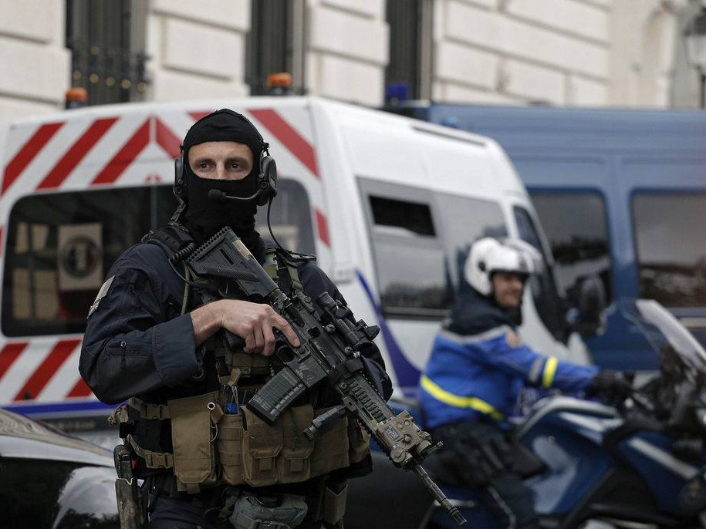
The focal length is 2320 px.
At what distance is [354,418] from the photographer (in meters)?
5.23

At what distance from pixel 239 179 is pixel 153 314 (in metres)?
0.39

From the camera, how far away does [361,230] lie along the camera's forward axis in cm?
1085

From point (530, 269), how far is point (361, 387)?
533 centimetres

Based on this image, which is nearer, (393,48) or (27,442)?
(27,442)

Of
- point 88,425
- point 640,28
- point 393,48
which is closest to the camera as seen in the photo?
point 88,425

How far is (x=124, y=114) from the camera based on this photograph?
37.1ft

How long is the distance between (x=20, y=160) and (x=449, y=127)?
4273 mm

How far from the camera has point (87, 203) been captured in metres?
11.4

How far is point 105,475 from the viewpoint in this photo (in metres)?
6.66

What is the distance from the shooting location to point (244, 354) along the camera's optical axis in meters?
5.08

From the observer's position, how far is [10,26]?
19.7 metres

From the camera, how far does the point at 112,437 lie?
11.0m

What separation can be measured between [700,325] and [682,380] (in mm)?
6302

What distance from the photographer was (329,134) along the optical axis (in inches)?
426

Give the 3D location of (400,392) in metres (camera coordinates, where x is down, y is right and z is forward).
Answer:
(0.63, 0.23, 11.37)

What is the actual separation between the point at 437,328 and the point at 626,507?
227 cm

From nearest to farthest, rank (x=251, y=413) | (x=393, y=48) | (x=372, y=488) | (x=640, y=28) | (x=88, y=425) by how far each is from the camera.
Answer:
1. (x=251, y=413)
2. (x=372, y=488)
3. (x=88, y=425)
4. (x=393, y=48)
5. (x=640, y=28)

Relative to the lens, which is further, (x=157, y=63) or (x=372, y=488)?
(x=157, y=63)

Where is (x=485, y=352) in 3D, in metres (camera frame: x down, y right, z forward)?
(0.38, 0.57, 9.95)

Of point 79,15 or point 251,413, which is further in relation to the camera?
point 79,15

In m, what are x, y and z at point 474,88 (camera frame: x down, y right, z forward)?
(-2.33, 1.61, 30.66)

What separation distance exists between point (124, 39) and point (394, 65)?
7270 millimetres
